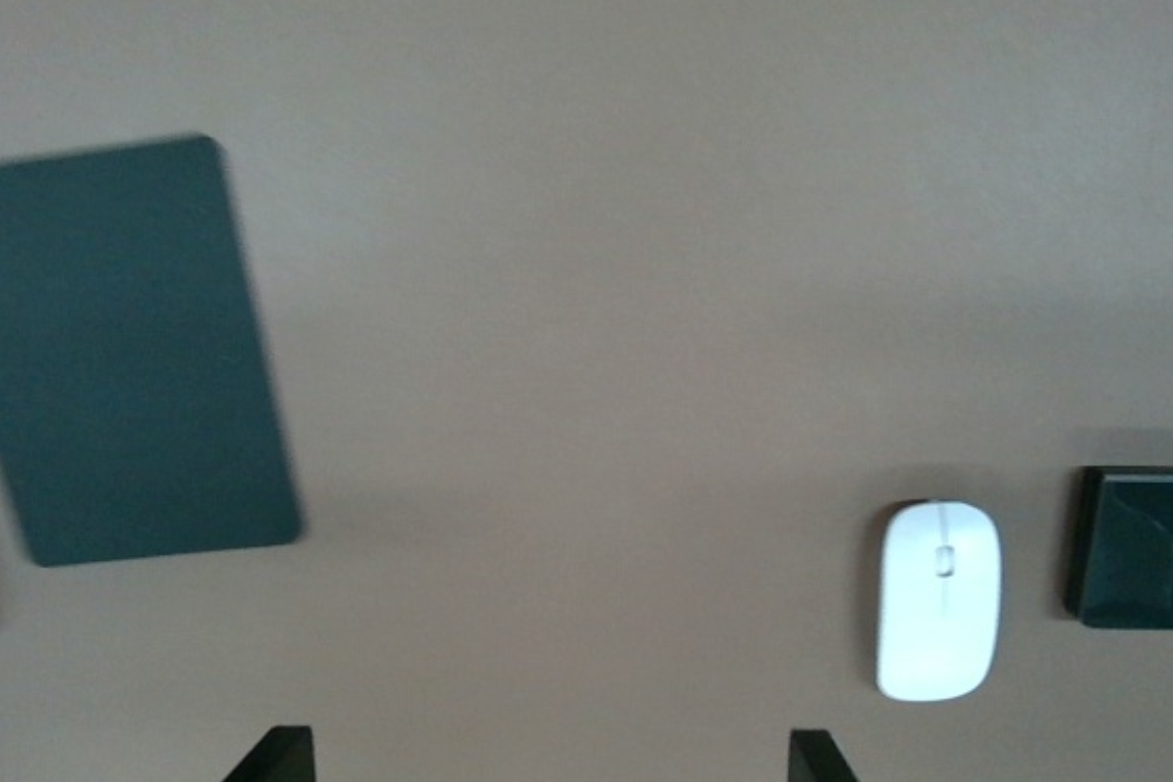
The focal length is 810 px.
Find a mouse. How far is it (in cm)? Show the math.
Position in the image: (939, 620)
Edge pixels: (879, 598), (1000, 604)
Apparent size = sqrt((1000 - 879)^2 + (604 - 598)^2) = 121 px
Actual size: about 6.0 cm
Distance = focal length * actual size / apparent size = 810 * 6.0 / 121 = 40.2 cm
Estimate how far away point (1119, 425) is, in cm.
39.8
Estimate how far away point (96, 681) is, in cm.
46.4
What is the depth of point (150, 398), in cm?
41.5
